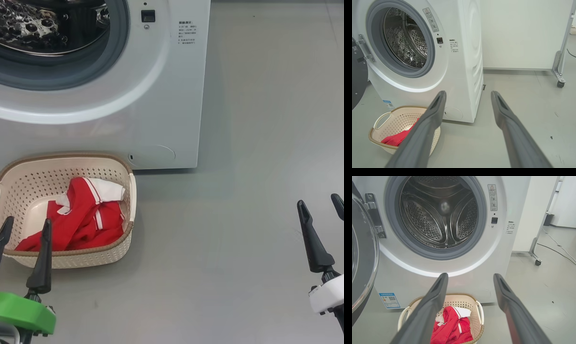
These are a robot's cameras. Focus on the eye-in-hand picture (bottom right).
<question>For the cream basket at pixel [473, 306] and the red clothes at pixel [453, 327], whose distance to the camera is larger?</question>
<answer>The cream basket</answer>
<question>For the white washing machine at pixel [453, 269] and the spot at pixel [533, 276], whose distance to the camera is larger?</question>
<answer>The spot at pixel [533, 276]</answer>
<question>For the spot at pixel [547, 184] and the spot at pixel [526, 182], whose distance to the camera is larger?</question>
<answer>The spot at pixel [547, 184]</answer>
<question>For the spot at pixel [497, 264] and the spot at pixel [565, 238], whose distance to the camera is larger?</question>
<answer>The spot at pixel [565, 238]</answer>
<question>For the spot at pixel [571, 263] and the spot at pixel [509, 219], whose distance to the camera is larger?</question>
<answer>The spot at pixel [571, 263]</answer>
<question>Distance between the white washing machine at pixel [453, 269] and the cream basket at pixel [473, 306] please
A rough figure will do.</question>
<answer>20 cm</answer>
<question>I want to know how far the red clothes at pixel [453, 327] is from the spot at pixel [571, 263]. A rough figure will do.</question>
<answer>143 cm</answer>
